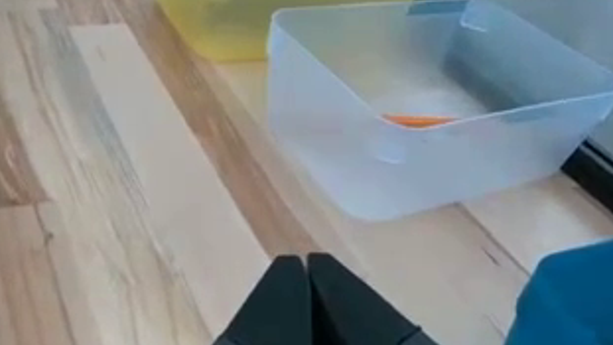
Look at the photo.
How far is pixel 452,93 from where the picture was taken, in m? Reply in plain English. The camera sees pixel 452,93 at a depth of 0.486m.
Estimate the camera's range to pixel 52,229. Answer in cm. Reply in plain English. The estimated depth of pixel 52,229 from the camera is 28.9cm.
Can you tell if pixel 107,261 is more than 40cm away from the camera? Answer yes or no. no
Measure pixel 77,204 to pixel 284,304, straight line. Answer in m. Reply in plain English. distance from pixel 77,204 to pixel 284,304 is roughly 0.247m
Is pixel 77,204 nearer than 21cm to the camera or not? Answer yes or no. no
